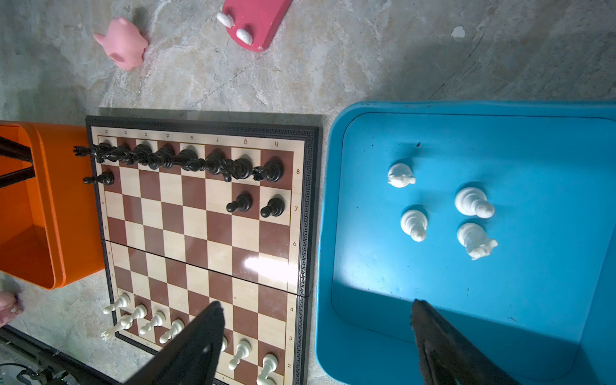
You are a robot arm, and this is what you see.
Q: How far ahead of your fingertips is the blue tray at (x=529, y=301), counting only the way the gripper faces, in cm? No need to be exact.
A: 5cm
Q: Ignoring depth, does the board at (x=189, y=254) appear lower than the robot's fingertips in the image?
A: No
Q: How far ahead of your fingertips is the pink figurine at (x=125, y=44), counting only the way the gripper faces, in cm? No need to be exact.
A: 19cm
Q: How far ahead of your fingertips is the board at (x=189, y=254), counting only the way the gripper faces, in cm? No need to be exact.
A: 12cm
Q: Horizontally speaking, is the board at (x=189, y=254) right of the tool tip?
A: No
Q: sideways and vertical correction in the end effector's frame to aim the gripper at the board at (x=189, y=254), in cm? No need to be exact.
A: 14cm left, 8cm down
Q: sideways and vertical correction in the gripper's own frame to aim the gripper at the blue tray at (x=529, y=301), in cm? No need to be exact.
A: 16cm right, 5cm down
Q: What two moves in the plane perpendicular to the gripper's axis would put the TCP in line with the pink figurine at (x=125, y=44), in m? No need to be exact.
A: 0.19m left, 0.11m up
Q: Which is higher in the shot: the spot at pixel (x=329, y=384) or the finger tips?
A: The finger tips
